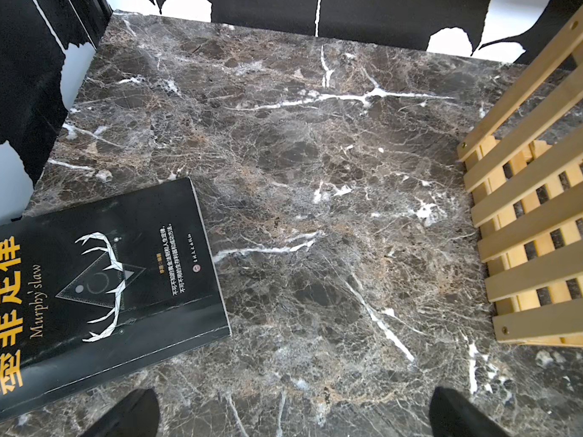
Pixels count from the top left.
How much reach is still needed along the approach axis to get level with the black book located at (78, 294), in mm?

127 millimeters.

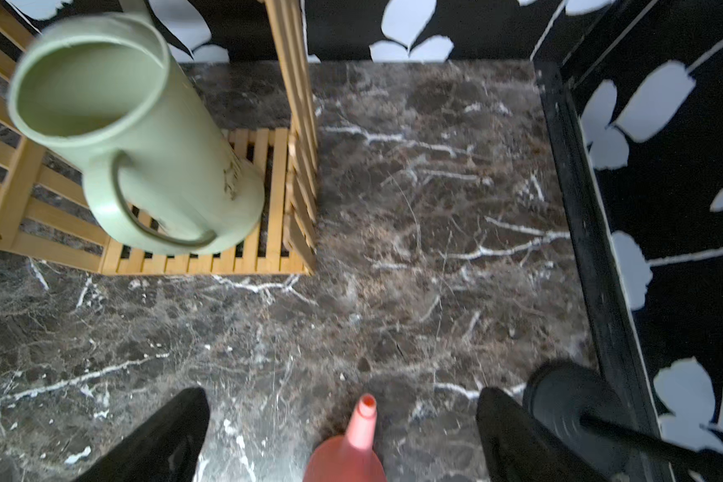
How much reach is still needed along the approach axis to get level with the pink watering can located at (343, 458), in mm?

81 millimeters.

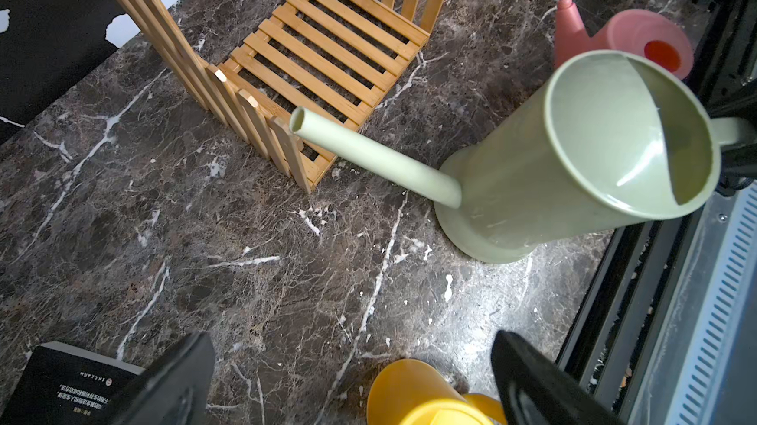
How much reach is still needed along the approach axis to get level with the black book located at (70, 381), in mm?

118 millimeters.

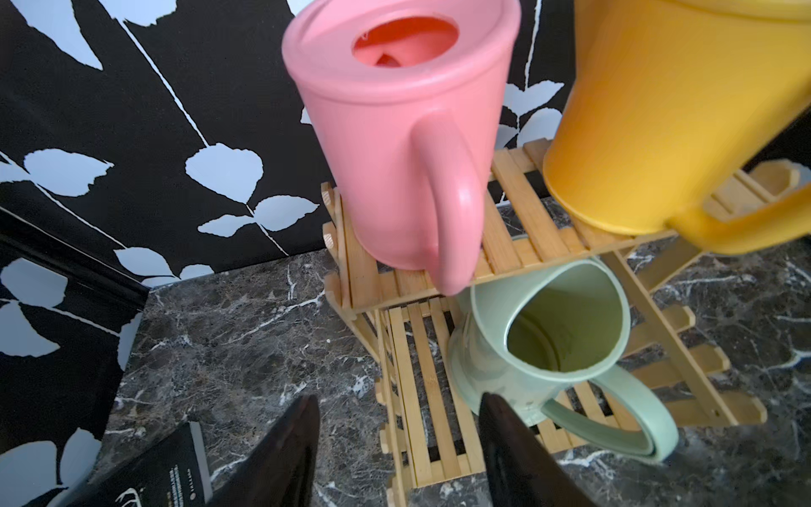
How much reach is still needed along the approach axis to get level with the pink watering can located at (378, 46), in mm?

88 millimeters.

